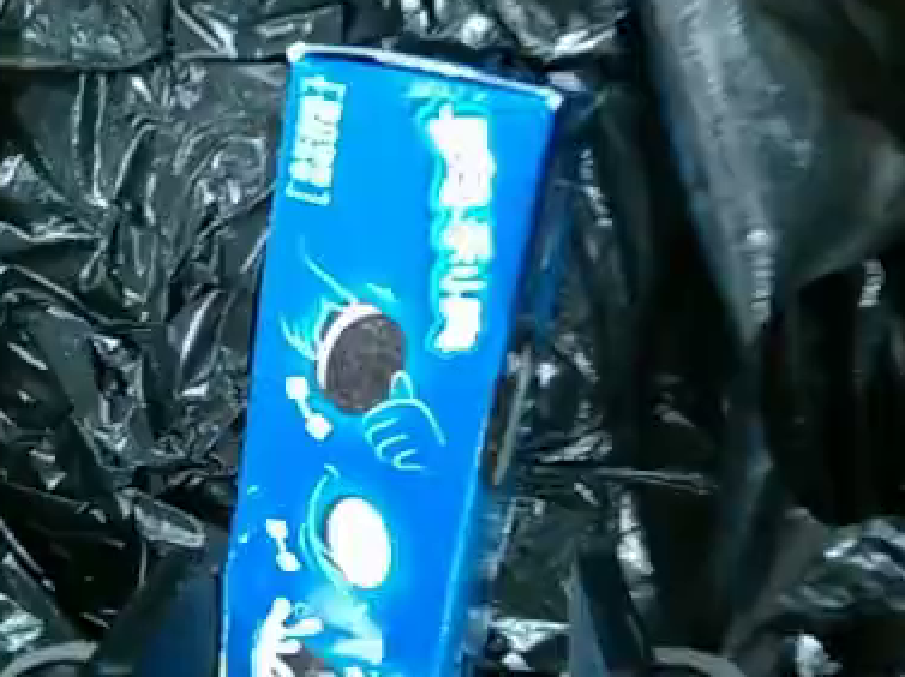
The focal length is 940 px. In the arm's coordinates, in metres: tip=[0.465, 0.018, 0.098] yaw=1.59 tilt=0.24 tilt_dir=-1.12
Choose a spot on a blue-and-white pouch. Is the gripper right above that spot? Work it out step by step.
Blue-and-white pouch: at (387, 416)
Spot straight below the gripper: (448, 487)
Offset right in the image ≈ -0.013 m
Offset up in the image ≈ 0.015 m
Image right, in the arm's axes = (cos(yaw), sin(yaw)) = (cos(1.59), sin(1.59)) = (-0.019, 1.000)
Image up, in the arm's axes = (-sin(yaw), cos(yaw)) = (-1.000, -0.019)
Move = offset right × image right + offset up × image up = -0.013 × (-0.019, 1.000) + 0.015 × (-1.000, -0.019) = (-0.015, -0.013) m
Goal = tip + move = (0.465, 0.018) + (-0.015, -0.013) = (0.450, 0.005) m
Distance to move = √((-0.015)² + (-0.013)²) = 0.01985 m
Lined up (within 0.02 m)? 0.01985 < 0.02, so yes
